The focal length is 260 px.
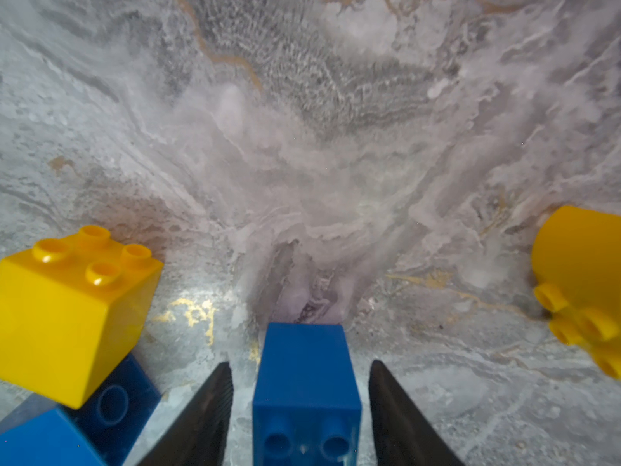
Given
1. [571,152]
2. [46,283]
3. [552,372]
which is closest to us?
[46,283]

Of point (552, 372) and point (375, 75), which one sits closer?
point (375, 75)

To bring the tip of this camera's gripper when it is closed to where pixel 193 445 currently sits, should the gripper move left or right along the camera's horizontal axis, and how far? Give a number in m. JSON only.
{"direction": "left", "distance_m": 0.023}

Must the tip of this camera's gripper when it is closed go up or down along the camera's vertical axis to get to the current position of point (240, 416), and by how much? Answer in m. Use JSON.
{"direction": "down", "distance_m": 0.032}

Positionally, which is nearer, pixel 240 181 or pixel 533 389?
pixel 240 181

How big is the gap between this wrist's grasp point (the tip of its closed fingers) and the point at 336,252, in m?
0.045

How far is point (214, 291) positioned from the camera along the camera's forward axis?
107 mm

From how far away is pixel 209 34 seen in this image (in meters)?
0.084

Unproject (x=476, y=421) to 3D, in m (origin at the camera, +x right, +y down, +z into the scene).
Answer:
(0.077, 0.082, 0.127)

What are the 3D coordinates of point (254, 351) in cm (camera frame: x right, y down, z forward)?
(-2.5, 4.8, 11.4)

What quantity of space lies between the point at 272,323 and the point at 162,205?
0.062 m

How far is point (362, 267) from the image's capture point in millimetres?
106

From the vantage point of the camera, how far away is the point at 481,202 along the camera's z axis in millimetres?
102

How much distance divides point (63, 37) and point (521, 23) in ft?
0.499

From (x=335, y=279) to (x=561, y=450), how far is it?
0.449ft

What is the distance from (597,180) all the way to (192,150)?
149 mm

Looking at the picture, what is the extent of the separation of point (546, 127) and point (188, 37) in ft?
0.418

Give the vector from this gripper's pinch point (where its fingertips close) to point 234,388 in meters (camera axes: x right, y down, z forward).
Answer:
(-0.029, 0.018, 0.023)

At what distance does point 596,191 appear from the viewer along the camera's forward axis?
10.2cm

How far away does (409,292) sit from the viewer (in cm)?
11.0

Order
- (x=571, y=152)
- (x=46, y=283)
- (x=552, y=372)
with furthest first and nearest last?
(x=552, y=372) > (x=571, y=152) > (x=46, y=283)

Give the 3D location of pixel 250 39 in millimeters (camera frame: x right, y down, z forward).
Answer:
(-20, -61, 85)

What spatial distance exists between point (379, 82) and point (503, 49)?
0.042m

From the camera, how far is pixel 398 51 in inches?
3.46

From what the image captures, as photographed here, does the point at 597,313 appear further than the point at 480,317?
No

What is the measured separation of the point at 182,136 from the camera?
0.301 ft

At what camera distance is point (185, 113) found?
0.090 metres
